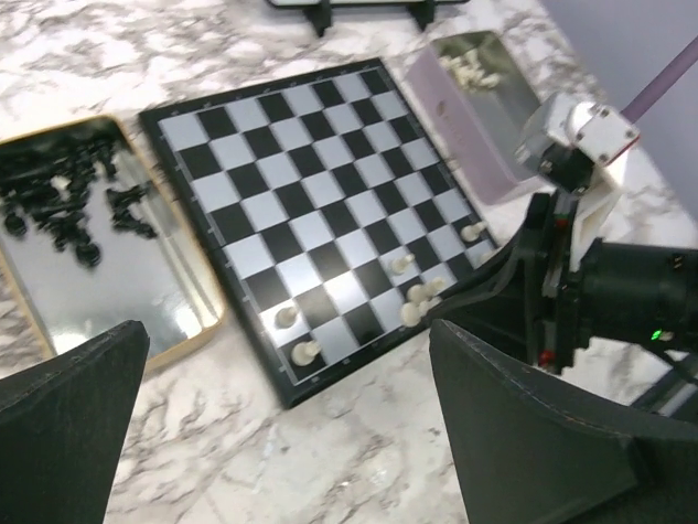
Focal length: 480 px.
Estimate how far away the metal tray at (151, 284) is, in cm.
35.4
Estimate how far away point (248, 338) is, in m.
0.388
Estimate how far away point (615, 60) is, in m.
0.679
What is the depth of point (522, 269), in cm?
26.6
